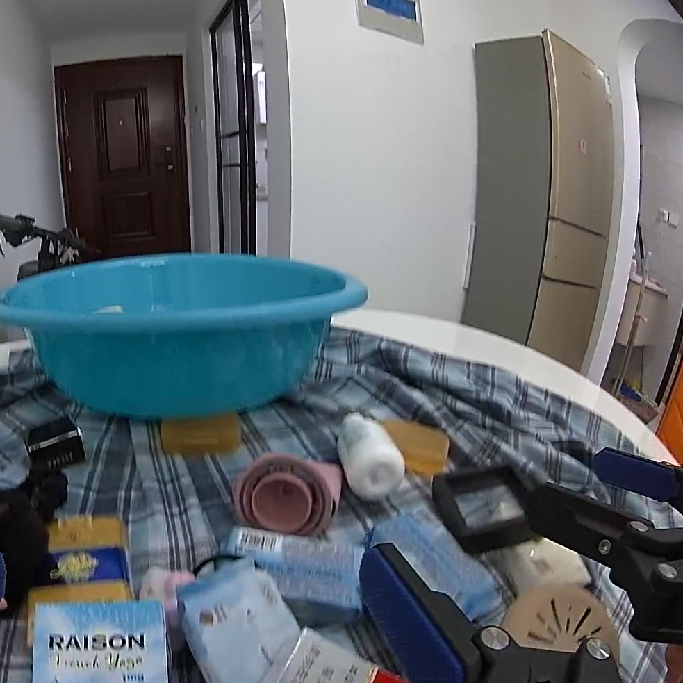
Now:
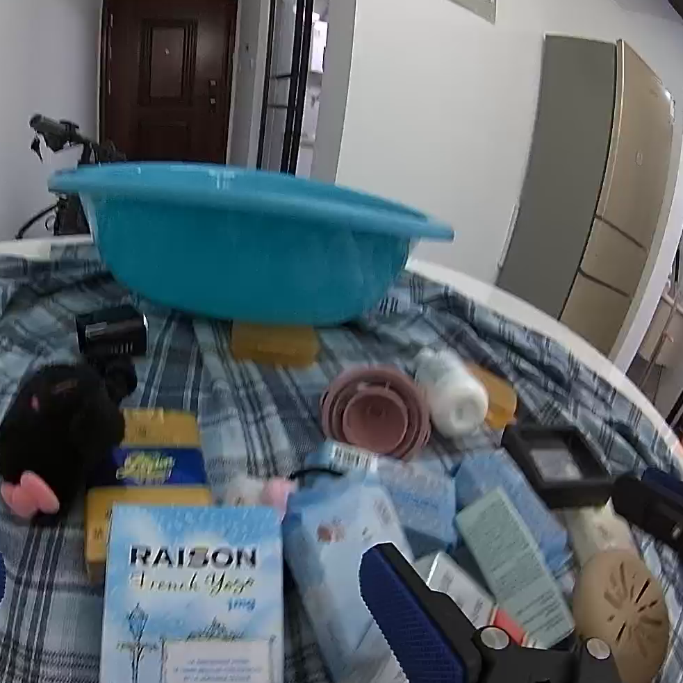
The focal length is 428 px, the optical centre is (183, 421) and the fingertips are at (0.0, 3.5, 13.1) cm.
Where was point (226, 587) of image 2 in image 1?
[121, 665]
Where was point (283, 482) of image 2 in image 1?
[183, 574]
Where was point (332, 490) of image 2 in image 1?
[218, 579]
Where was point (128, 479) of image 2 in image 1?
[60, 578]
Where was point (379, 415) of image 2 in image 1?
[291, 494]
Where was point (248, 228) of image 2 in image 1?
[165, 340]
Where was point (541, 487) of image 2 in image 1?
[463, 535]
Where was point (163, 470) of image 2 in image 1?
[88, 569]
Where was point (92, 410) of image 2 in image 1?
[20, 529]
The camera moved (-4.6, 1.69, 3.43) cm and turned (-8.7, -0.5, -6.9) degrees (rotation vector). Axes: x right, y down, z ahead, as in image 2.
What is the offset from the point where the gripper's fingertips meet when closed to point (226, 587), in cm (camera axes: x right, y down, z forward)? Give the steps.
Match in image 1: (121, 665)
Lens distortion: too large to triangulate
Estimated depth ≈ 12.4 cm
Right of the camera ≈ 1.3 cm
Down from the camera ≈ 5.1 cm
From the fingertips = (right, down, depth) − fingertips = (1.3, 5.1, 12.4) − (0.0, 3.5, 13.1) = (1.3, 1.6, -0.7) cm
Between the fingers? maybe
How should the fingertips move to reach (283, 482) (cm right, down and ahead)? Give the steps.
Match in image 1: (183, 574)
Lens distortion: small
Corrected for the turn = (183, 574) rotated by (8.7, 0.5, 6.9) degrees = (173, 503)
Shift in x = 173 − 283 = -110 px
Pixels from centre = 173 − 183 = -10 px
Depth = (focal length × move right − pixels from centre × move ahead) ÷ shift = (428 × (-4.6) − (-10) × 3.43) ÷ (-110) = (-1968.8 − (-34.3)) ÷ (-110) = -1934.5 ÷ (-110) = 17.6 cm
Right of the camera = (x − centre x) × depth ÷ focal length = (283 − 183) × 17.6 ÷ 428 = 4.1 cm
Down from the camera = (y − centre y) × depth ÷ focal length = (482 − 421) × 17.6 ÷ 428 = 2.5 cm
From the fingertips = (right, down, depth) − fingertips = (4.1, 2.5, 17.6) − (0.0, 3.5, 13.1) = (4.1, -1.0, 4.5) cm
Between the fingers? no
